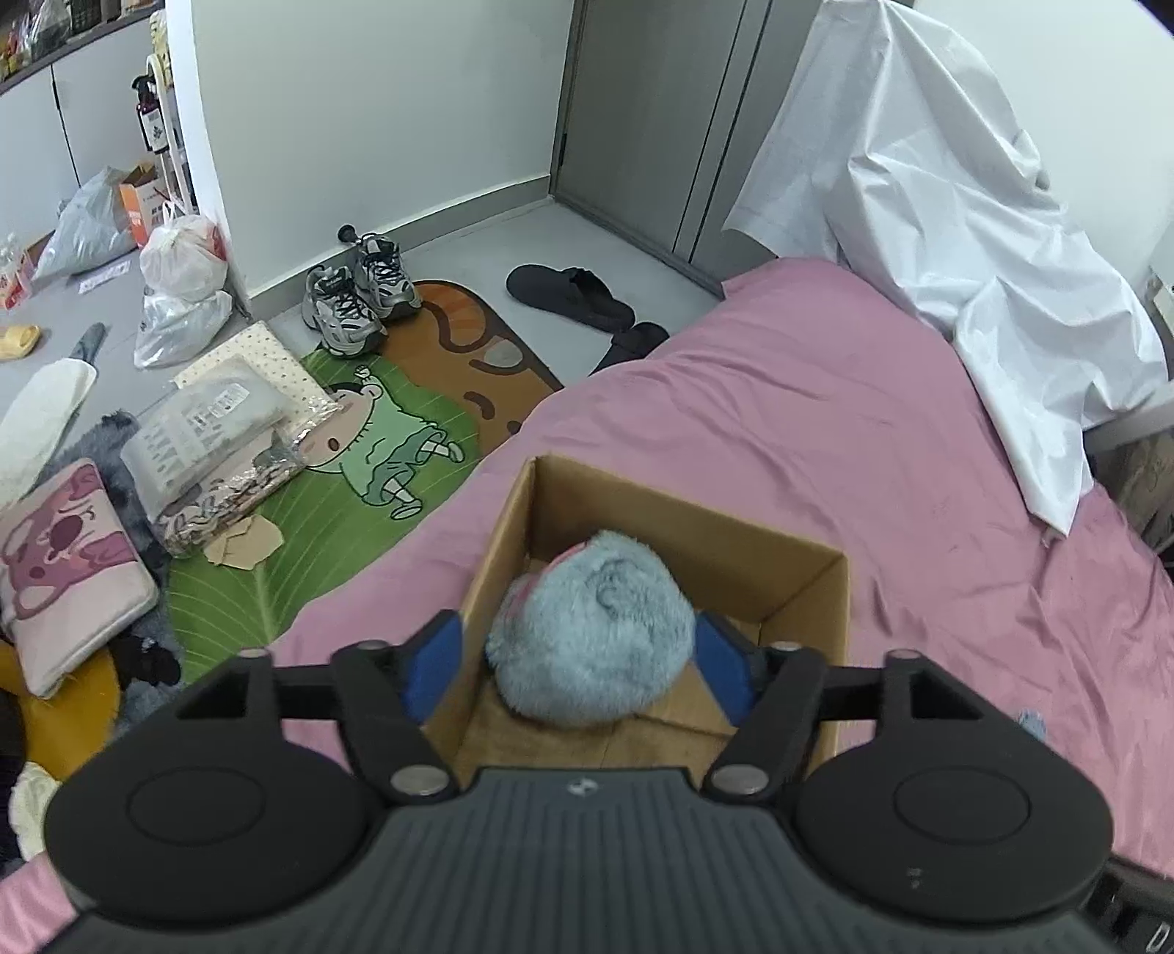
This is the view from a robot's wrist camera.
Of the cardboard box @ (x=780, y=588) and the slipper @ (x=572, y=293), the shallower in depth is the cardboard box.
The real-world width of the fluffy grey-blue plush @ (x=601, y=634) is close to 92 millimeters.
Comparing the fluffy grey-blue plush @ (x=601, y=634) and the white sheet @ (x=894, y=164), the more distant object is the white sheet.
